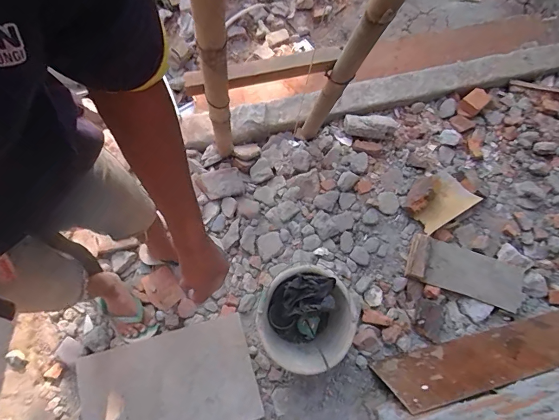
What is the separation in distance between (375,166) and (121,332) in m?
1.03

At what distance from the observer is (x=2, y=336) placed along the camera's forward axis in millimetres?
1069

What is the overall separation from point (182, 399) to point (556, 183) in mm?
1437

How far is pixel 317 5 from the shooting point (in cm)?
188.9

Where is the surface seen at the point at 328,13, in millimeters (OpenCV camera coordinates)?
(254, -1015, 1896)

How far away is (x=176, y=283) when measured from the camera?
1207 millimetres

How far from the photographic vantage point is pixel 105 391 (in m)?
1.06

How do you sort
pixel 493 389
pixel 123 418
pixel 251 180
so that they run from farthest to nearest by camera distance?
pixel 251 180, pixel 123 418, pixel 493 389

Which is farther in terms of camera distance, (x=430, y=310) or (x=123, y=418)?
(x=430, y=310)

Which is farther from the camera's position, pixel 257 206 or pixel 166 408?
pixel 257 206

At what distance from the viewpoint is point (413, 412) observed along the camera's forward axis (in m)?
0.85

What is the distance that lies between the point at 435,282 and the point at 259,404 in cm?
67.4

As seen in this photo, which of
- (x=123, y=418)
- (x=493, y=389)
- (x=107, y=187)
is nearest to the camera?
(x=107, y=187)

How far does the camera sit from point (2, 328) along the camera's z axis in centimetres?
107.5

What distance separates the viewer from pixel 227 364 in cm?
109.7

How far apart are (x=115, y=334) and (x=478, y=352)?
105.1cm

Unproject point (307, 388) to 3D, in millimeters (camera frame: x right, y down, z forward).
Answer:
(84, 531, 1095)

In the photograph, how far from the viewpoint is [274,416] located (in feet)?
3.49

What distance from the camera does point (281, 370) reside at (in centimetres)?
112.2

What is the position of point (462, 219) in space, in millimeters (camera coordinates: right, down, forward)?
(639, 35, 1283)

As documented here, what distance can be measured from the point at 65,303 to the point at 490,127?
151.7 cm

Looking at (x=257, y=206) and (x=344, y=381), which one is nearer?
(x=344, y=381)

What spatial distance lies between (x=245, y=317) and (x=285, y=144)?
0.65 meters
